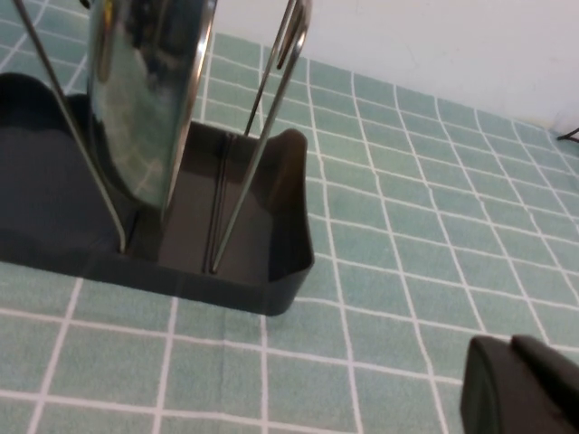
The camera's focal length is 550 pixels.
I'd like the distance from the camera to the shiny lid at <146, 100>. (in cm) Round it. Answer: It's 21cm away.
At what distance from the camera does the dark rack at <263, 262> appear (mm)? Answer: 355mm or so.
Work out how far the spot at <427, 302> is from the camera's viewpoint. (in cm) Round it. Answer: Close to 38cm.
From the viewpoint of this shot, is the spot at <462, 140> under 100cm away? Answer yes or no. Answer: yes
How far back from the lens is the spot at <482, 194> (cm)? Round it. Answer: It's 53cm away.
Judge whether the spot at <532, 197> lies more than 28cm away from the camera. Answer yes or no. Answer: yes
